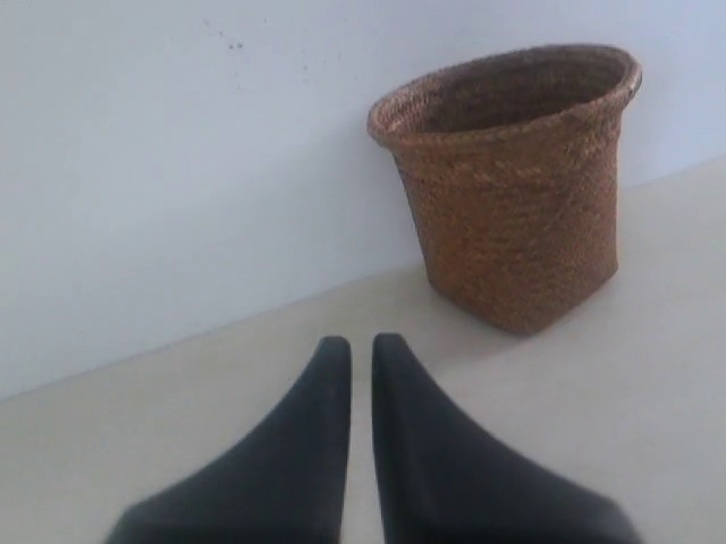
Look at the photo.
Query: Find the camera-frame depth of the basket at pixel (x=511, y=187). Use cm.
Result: 48.5 cm
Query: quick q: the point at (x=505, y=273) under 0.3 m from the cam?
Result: no
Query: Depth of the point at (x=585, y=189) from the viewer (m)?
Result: 0.508 m
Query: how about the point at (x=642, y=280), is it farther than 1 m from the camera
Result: no
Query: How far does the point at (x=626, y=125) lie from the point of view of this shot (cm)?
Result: 74.3 cm
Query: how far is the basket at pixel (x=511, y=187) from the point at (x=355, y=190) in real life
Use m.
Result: 0.247 m
